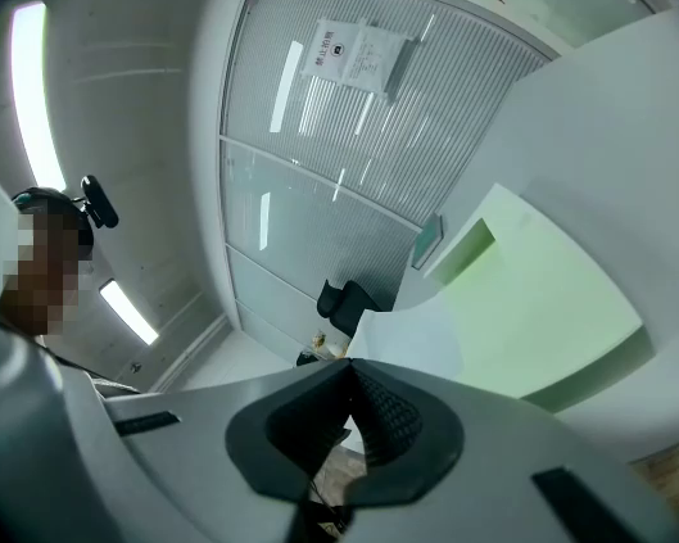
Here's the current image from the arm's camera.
Query: Which is the far one, the surface at 325,276 or the folder at pixel 428,241?
Result: surface at 325,276
Query: Could you check if the surface at 302,173 is closer to the camera than 1.5 m? Write 1 for yes and 0 for no.
Result: 1
Query: i need the depth for the surface at 249,340
Measure in meters.
Result: 3.42
